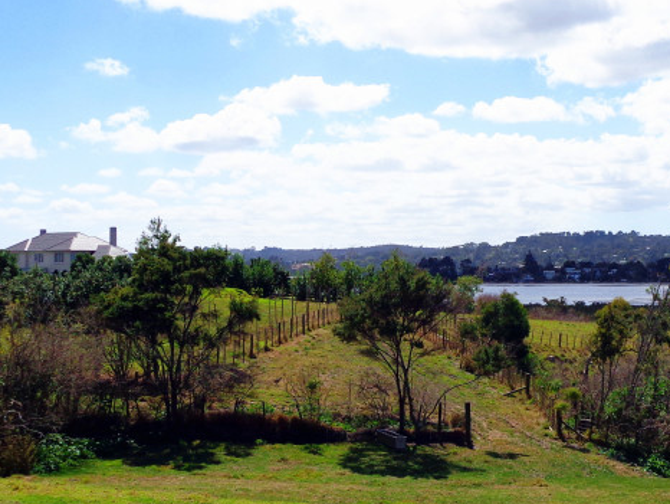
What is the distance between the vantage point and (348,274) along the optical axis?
108 feet

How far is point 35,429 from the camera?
27804 mm

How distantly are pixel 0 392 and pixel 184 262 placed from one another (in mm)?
7702

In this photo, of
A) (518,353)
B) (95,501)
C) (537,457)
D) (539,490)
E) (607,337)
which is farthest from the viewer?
(518,353)

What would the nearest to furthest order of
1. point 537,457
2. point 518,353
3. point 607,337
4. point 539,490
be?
point 539,490 → point 537,457 → point 607,337 → point 518,353

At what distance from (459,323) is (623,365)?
16.6 metres

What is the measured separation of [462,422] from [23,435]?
633 inches

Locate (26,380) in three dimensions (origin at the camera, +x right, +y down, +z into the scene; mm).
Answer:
(-10420, 4469, 28852)

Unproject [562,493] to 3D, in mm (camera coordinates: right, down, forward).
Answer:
(7051, 7435, 22876)

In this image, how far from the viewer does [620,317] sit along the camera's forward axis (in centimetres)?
3658

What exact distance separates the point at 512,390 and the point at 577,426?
24.1 ft

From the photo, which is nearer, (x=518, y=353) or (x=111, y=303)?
(x=111, y=303)

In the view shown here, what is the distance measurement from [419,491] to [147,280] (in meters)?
14.2

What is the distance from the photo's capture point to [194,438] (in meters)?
30.0

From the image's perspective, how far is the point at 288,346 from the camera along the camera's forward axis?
4713 centimetres

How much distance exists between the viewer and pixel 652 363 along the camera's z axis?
33430mm

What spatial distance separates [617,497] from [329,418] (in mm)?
12856

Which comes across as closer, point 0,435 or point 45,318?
point 0,435

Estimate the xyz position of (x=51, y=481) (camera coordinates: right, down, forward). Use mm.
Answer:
(-7565, 6293, 22734)

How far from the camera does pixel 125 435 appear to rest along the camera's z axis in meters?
29.7

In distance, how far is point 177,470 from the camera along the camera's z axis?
85.7 ft

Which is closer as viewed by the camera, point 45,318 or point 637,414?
point 637,414

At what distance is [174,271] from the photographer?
31.5 meters
